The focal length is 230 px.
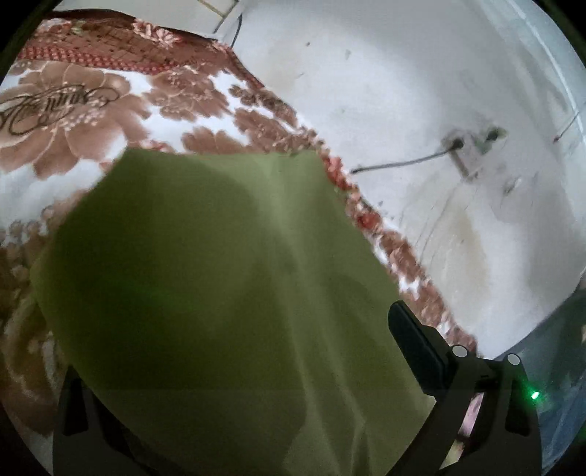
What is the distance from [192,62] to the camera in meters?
0.341

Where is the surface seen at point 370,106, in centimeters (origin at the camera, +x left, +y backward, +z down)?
(-23.6, -59.4, -42.6)

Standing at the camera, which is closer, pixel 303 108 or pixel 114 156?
pixel 114 156

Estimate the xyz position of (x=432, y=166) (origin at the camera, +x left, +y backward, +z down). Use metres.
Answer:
(-0.452, -0.618, -0.248)

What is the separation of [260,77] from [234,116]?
1.322 feet

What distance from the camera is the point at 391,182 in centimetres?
68.0

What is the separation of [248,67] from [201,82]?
403 mm

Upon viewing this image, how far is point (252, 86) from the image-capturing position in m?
0.516

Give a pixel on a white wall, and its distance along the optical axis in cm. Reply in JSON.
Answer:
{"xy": [385, 92], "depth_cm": 56.0}

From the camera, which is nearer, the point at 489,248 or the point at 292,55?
the point at 292,55

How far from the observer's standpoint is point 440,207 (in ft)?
2.183

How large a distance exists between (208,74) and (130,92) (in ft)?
0.918

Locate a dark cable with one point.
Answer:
(458, 147)

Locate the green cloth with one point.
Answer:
[220,275]

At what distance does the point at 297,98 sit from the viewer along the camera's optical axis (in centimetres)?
63.1

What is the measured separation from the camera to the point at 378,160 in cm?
66.2

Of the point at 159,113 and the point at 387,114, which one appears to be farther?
the point at 387,114

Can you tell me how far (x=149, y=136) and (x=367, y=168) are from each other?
2.121 ft

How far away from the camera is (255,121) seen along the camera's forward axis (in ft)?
1.415

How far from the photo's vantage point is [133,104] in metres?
0.170
